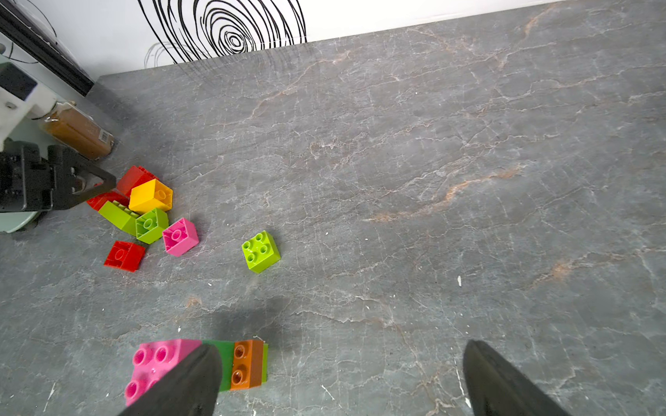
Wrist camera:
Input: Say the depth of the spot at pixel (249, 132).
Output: 0.412 metres
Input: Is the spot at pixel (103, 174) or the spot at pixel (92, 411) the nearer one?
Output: The spot at pixel (92, 411)
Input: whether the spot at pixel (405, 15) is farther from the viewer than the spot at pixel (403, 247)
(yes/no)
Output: Yes
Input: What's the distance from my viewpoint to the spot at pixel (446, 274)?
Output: 0.250 metres
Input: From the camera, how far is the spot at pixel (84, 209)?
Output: 0.438 metres
